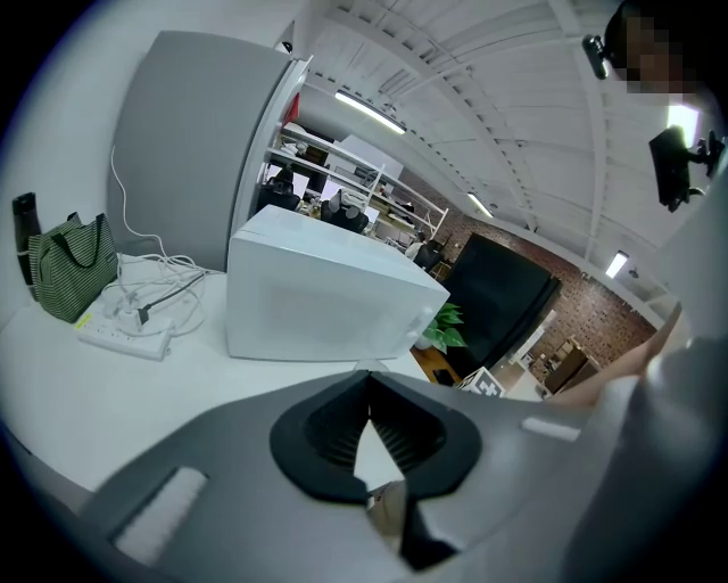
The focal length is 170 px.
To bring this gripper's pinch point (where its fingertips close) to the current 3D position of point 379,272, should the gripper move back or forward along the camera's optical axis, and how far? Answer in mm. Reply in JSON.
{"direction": "forward", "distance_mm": 182}

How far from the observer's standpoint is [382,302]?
33.3 centimetres

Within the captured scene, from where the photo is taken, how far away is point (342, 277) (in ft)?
0.886

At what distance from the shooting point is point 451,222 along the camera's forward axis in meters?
5.341

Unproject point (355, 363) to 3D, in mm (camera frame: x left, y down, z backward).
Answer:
(29, 195, -424)

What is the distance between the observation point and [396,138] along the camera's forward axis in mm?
2975

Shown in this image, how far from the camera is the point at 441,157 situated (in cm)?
311.0

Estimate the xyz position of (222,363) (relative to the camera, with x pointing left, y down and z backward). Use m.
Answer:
(0.283, 0.148, -0.263)

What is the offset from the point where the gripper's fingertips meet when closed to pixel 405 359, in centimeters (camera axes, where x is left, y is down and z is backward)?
(-11.7, 17.4, -41.2)

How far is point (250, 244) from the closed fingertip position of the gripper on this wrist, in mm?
208

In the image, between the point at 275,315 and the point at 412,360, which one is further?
the point at 412,360

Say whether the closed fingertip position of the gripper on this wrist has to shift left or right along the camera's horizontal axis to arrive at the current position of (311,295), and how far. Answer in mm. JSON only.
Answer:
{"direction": "left", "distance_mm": 97}

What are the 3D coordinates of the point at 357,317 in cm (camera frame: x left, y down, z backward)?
(1.7, 5.6, -33.2)

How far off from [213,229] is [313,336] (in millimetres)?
523

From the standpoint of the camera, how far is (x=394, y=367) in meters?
0.470

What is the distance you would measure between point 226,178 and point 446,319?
2.883 feet

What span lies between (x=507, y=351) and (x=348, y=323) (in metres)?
0.548

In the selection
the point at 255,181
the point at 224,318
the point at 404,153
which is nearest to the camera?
the point at 224,318

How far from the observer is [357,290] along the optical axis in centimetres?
29.6

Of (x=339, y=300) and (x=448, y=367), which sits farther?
(x=448, y=367)

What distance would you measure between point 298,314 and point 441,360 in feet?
1.969

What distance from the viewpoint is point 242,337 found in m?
0.263

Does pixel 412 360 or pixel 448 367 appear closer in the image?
pixel 412 360

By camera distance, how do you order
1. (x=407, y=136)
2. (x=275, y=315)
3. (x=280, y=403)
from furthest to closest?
(x=407, y=136) > (x=275, y=315) > (x=280, y=403)

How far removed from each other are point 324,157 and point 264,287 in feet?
16.275

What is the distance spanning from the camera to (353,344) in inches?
14.86

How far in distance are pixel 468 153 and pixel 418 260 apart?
7.454 feet
